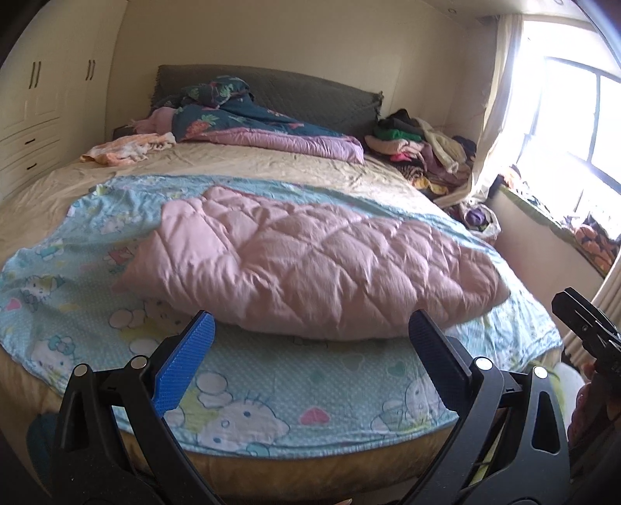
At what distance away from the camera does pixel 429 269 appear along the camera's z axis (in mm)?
319

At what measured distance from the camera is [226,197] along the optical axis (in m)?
0.40

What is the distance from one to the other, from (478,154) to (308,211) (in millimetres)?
1979

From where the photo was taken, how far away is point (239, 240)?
279 mm

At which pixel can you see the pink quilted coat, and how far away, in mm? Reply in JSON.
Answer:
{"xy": [310, 264], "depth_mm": 253}

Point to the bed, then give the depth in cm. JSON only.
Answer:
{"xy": [271, 171], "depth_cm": 90.0}

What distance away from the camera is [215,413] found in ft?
0.60

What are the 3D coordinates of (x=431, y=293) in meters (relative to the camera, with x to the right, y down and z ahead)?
(0.157, 0.059, 0.277)

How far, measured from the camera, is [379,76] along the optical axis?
1.94 m

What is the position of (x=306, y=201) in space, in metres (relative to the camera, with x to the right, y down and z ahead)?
(-0.011, -0.132, 0.682)

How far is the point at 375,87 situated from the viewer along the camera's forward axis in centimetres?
199.9

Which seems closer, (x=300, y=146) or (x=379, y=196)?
(x=379, y=196)

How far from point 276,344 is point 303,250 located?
11.7cm

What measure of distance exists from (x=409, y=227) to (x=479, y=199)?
1804mm

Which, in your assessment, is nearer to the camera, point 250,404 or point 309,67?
point 250,404

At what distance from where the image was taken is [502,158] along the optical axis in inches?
58.16

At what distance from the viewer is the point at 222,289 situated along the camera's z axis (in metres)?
0.21

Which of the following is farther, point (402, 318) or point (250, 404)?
point (402, 318)

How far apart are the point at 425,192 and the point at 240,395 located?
196.2cm
